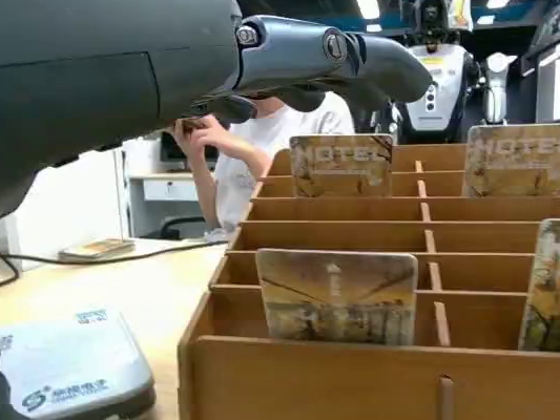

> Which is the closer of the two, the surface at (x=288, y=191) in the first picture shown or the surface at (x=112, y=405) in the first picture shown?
The surface at (x=112, y=405) in the first picture shown.
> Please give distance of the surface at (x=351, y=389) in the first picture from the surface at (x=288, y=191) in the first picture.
14.2 cm.
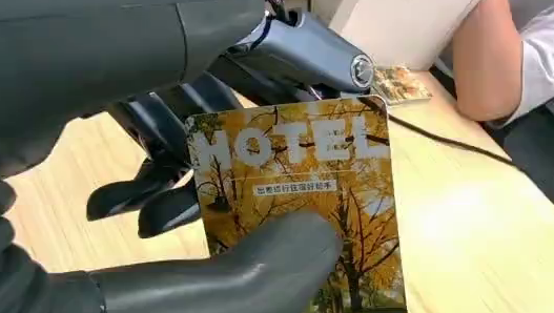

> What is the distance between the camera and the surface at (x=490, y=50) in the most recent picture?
53.4 cm.
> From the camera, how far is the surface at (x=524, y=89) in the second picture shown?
52.5 cm.
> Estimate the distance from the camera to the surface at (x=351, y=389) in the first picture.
16.9 cm.
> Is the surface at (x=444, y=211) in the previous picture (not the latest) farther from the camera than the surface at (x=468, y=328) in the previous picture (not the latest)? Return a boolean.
True
